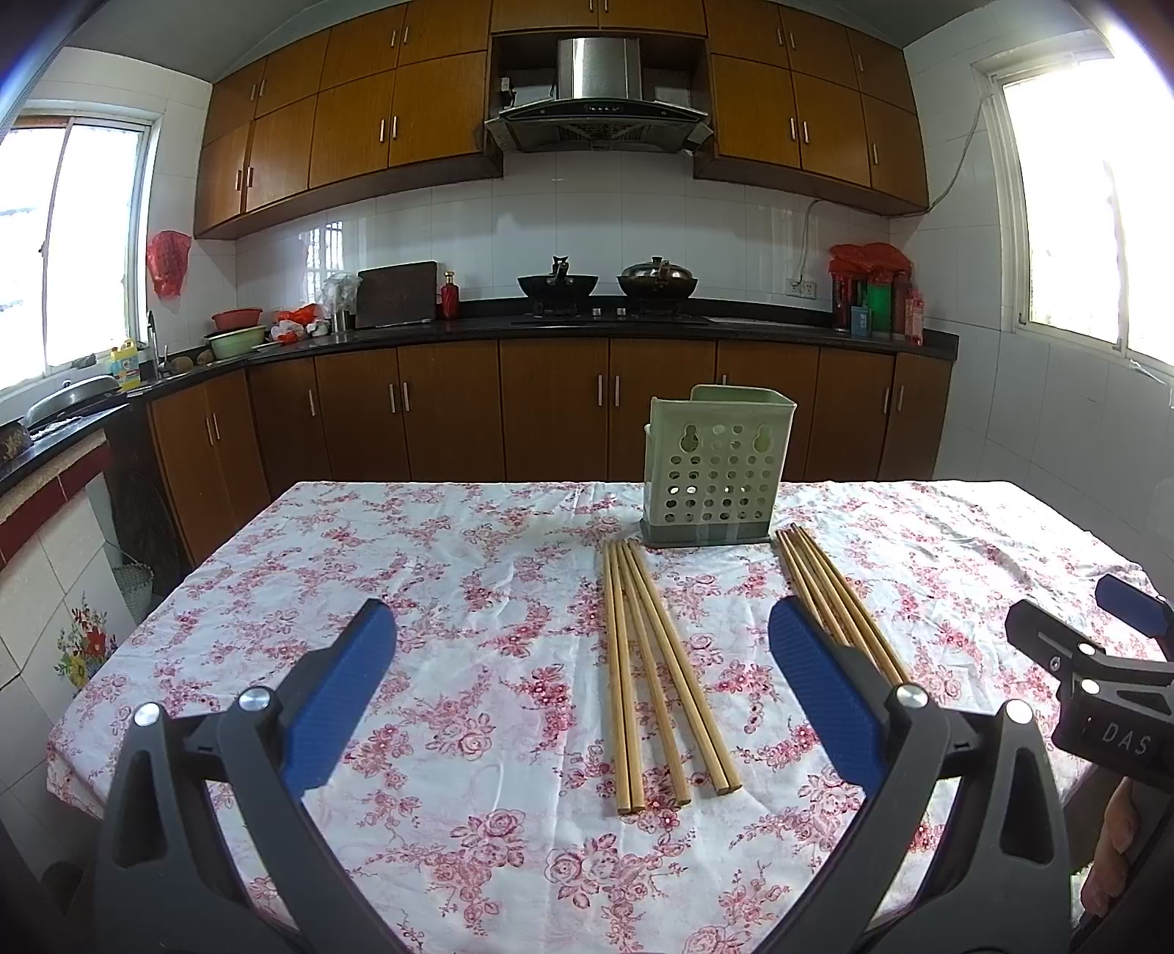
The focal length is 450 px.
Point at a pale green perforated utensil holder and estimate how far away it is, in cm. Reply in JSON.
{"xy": [715, 448], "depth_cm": 38.3}
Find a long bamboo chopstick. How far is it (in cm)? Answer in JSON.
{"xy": [727, 780], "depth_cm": 18.7}
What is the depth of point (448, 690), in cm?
25.5
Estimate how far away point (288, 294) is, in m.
1.903
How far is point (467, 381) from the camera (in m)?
1.524
